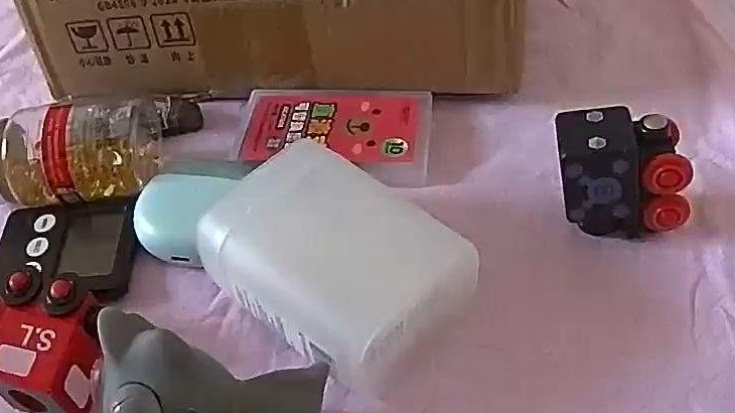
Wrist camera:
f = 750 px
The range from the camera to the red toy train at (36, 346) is 0.234 m.
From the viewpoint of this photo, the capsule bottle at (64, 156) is 0.285 m away.
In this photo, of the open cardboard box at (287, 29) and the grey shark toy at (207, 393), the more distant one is the open cardboard box.
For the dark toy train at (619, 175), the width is 0.051 m.
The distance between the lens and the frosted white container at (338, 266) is 0.244 m.
